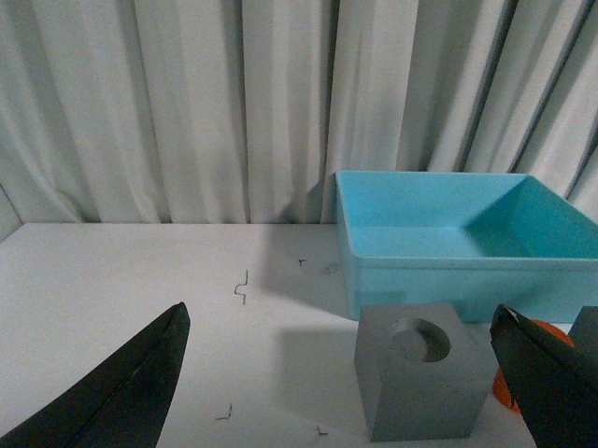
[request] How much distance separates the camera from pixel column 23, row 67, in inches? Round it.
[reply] 20 inches
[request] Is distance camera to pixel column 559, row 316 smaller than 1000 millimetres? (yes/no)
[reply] Yes
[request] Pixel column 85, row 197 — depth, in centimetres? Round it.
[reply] 61 centimetres
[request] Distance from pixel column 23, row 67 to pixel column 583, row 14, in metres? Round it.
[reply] 0.74 metres
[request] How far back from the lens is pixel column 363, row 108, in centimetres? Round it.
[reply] 52 centimetres
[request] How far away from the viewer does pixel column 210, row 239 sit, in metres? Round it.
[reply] 0.60 metres
